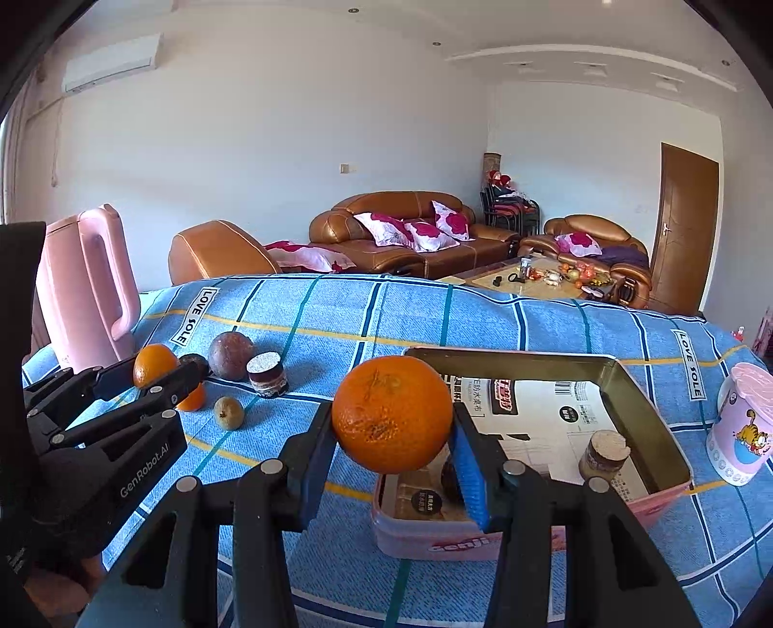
Prompt: Should someone behind the camera, looking the same way, grab the round cake with their left or right hand if they want to reach across their body?
Response: right

Prompt: Which of the round cake or the bigger orange near (393,414) could be slid right, as the camera sees it, without getting any closer to the other?
Response: the bigger orange

Prompt: Would sliding the bigger orange near (393,414) a little rightward in the image bring it nearer to the purple passion fruit near (231,355)?
Response: no

Prompt: After a pan to centre the purple passion fruit near (231,355) that stops halfway, on which side of centre does the purple passion fruit near (231,355) remain, right or left?
Response: left

